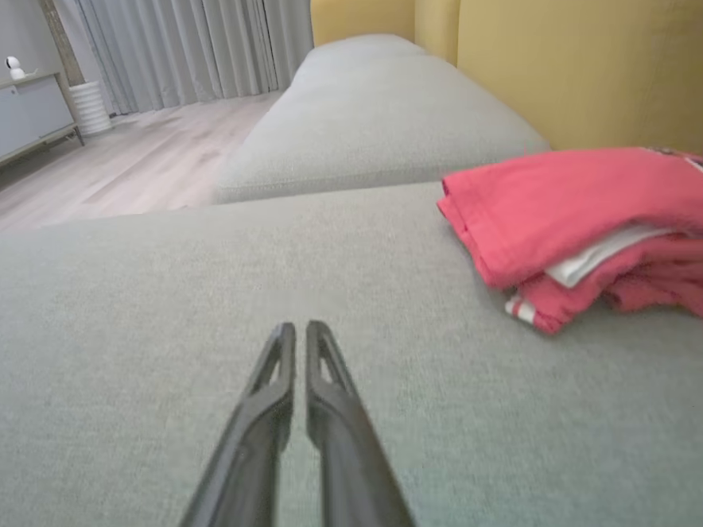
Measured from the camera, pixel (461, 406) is 0.191 m away.
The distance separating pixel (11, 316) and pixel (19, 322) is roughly 0.015 m.
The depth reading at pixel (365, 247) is 0.314 m.
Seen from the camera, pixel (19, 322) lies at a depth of 0.267 m.
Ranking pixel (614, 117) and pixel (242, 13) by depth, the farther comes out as pixel (242, 13).
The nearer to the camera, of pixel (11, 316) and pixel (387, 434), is pixel (387, 434).
